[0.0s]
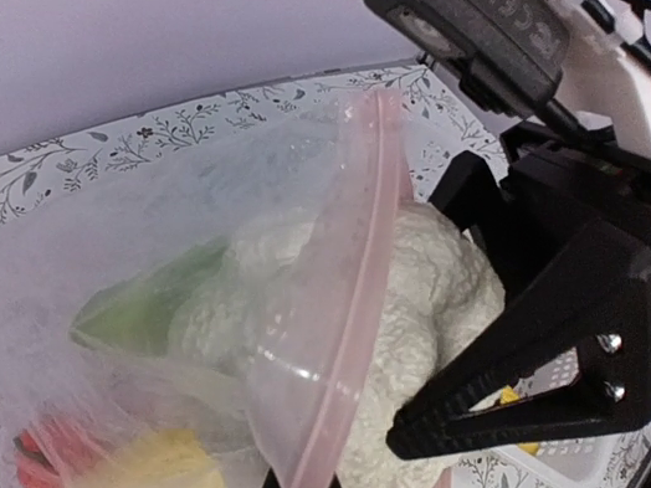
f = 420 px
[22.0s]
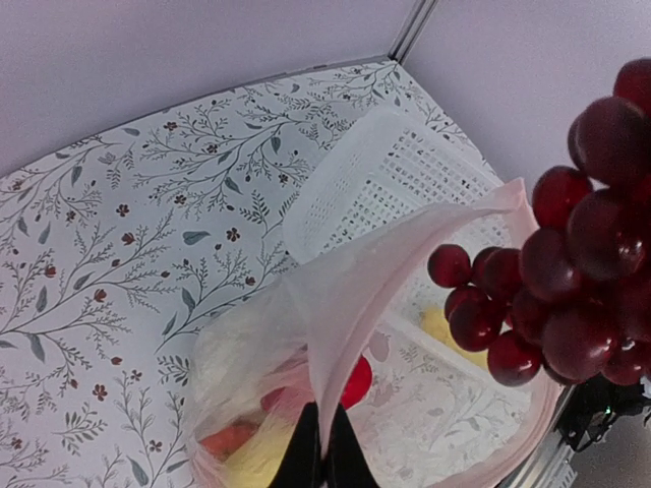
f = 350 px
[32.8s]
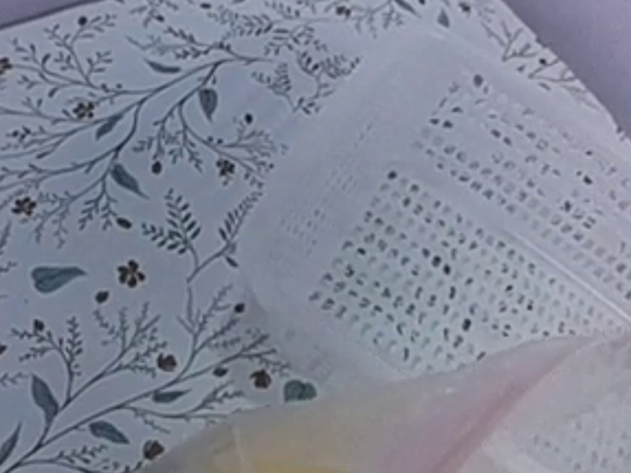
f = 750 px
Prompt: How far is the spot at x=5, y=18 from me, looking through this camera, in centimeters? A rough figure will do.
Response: 53 centimetres

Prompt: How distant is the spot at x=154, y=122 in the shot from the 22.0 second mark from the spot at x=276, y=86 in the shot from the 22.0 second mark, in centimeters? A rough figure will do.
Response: 21 centimetres

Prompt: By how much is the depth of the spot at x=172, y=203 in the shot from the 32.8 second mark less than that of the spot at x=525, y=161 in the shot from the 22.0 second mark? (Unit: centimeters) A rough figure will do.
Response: 12 centimetres

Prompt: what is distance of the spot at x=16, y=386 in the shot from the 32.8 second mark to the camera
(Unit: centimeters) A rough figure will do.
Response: 38 centimetres

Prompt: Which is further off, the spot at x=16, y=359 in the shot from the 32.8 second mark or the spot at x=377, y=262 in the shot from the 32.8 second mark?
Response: the spot at x=377, y=262 in the shot from the 32.8 second mark

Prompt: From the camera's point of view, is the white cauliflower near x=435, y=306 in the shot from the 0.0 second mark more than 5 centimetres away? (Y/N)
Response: Y

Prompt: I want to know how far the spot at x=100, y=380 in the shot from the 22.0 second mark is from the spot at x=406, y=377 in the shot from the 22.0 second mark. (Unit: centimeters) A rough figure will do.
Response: 34 centimetres

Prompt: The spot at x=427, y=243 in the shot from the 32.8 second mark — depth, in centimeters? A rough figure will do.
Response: 52 centimetres

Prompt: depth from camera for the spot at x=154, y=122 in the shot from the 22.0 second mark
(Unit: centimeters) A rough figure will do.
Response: 44 centimetres

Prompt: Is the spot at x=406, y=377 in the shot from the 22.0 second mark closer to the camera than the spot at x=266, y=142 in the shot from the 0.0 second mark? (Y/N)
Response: Y

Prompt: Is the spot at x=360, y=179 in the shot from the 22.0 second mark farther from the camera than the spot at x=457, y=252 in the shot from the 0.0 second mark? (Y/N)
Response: Y

